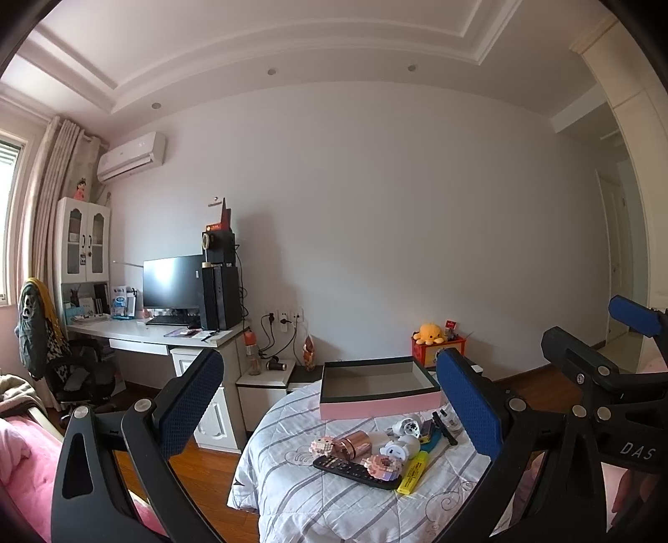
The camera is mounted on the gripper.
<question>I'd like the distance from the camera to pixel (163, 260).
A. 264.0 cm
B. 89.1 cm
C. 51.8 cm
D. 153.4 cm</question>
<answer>D. 153.4 cm</answer>
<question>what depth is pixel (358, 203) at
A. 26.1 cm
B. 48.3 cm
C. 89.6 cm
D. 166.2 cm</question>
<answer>D. 166.2 cm</answer>
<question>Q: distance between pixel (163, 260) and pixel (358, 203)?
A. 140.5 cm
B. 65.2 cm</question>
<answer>A. 140.5 cm</answer>
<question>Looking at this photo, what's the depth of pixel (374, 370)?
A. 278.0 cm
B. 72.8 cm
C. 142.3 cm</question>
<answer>B. 72.8 cm</answer>
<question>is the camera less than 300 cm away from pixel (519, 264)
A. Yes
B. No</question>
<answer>A. Yes</answer>
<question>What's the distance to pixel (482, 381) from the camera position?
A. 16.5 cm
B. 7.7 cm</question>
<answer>B. 7.7 cm</answer>
